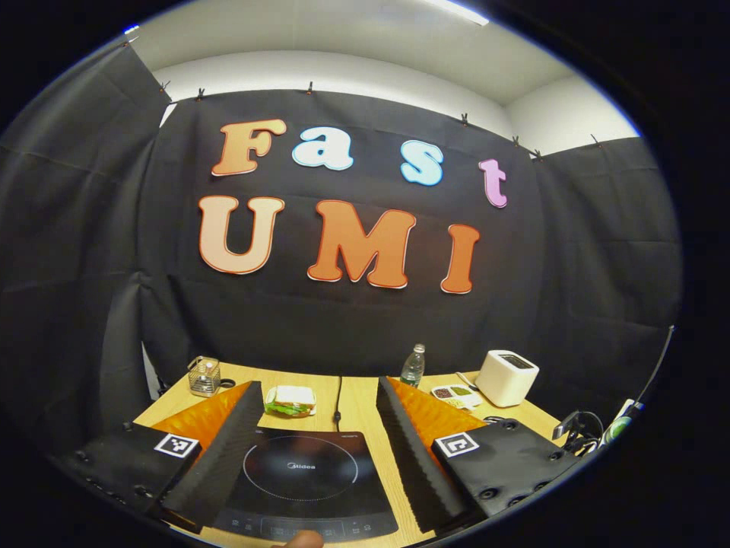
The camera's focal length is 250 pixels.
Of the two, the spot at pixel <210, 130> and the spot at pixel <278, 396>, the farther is the spot at pixel <210, 130>.
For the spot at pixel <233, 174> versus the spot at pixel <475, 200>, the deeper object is the spot at pixel <475, 200>.
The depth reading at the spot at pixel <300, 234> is 81.0 cm.
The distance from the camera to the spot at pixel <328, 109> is 78.0 cm.
